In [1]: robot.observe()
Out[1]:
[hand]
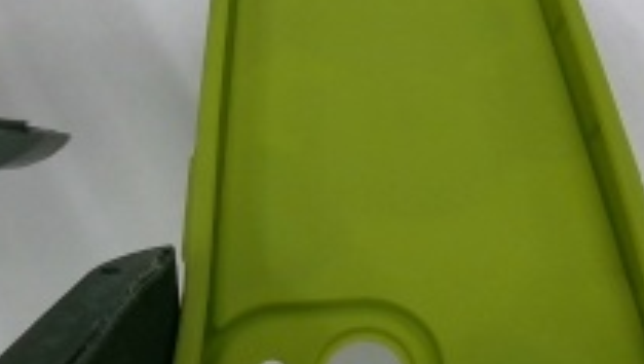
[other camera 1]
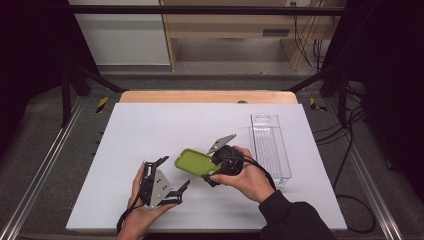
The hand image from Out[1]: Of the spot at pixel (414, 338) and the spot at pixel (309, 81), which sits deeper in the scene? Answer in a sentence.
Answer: Between the spot at pixel (414, 338) and the spot at pixel (309, 81), the one lying at greater depth is the spot at pixel (309, 81).
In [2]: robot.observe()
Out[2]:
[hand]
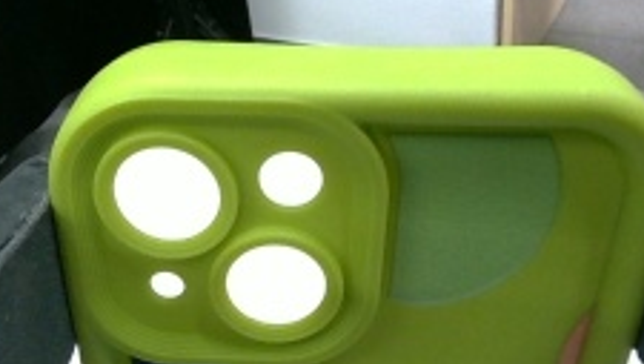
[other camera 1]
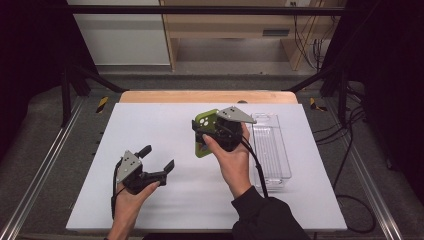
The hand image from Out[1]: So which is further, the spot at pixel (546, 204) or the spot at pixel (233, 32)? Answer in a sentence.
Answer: Of the spot at pixel (546, 204) and the spot at pixel (233, 32), the more distant from the viewpoint is the spot at pixel (233, 32).
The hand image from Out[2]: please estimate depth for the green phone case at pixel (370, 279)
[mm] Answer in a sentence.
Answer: The depth at the green phone case at pixel (370, 279) is 79mm.
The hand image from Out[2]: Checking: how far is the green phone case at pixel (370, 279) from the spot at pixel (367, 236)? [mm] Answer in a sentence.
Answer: Going straight from the green phone case at pixel (370, 279) to the spot at pixel (367, 236) covers 6mm.
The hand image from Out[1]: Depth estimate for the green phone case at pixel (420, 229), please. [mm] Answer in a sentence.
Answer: By my estimate, the green phone case at pixel (420, 229) is 98mm from the camera.
